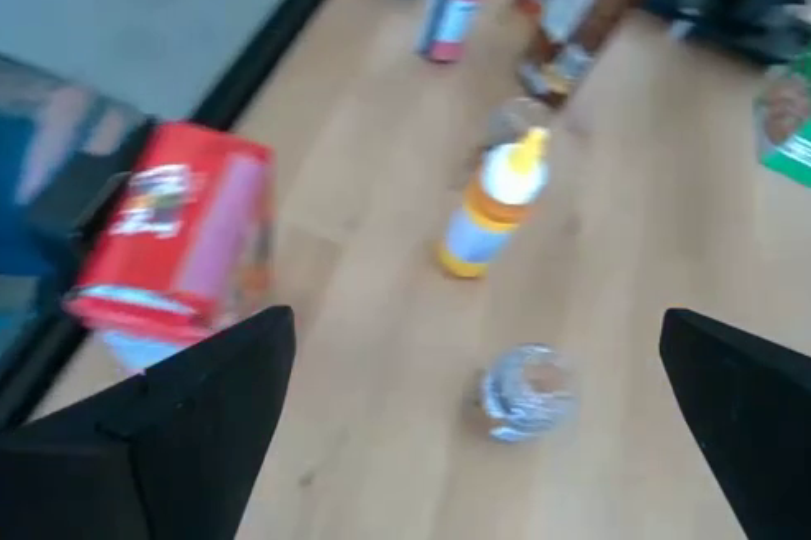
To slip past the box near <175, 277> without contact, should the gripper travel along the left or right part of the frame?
Right
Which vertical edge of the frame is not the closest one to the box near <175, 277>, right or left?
Right
